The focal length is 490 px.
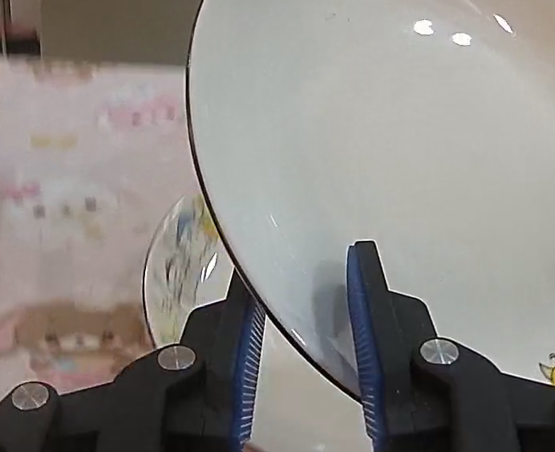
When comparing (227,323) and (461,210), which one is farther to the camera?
(461,210)

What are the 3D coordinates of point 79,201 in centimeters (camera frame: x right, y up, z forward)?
(-13.0, 1.2, 30.7)

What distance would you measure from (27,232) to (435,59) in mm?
250

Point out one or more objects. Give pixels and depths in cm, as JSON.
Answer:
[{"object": "pink cartoon tablecloth", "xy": [27, 314], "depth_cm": 24.4}]

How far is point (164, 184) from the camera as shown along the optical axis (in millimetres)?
337

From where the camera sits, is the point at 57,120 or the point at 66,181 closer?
the point at 66,181

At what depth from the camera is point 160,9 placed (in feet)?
3.757

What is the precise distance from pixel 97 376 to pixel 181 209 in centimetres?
10.7

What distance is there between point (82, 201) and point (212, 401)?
0.860 ft

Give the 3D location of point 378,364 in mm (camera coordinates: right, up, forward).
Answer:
(17, -24, 82)

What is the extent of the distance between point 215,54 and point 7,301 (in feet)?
0.661

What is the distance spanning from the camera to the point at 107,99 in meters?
0.385

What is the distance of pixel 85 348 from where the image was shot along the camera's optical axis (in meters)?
0.241

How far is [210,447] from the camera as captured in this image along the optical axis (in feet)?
0.236

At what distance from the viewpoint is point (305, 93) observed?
5.96 inches

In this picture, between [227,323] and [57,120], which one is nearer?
[227,323]

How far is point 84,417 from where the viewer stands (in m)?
0.073

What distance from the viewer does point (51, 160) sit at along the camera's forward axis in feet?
1.063
